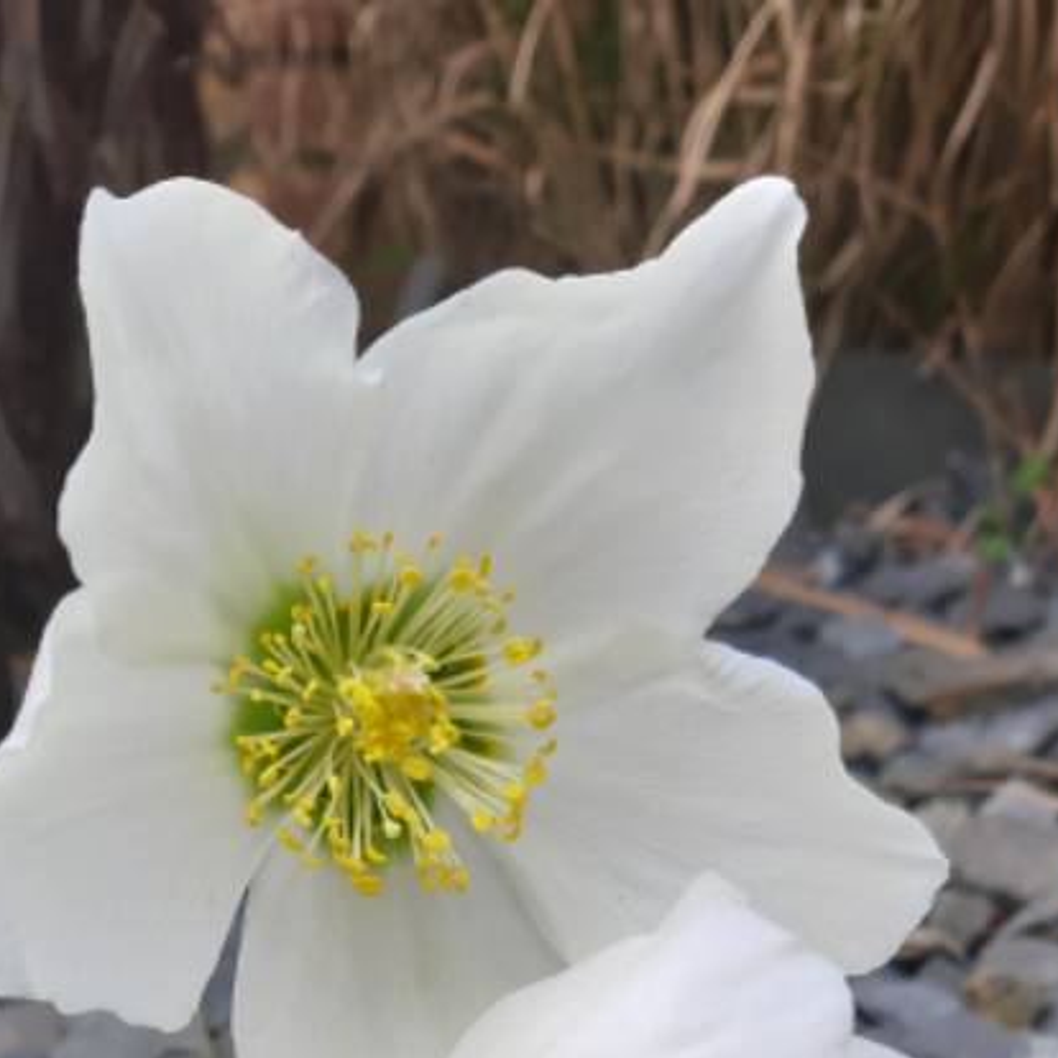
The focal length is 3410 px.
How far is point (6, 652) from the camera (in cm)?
50.7
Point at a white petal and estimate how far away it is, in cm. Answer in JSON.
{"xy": [609, 425], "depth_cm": 26.2}
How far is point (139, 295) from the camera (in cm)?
24.7
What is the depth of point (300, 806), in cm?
26.9
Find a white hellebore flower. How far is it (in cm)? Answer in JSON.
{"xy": [402, 655], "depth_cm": 27.2}
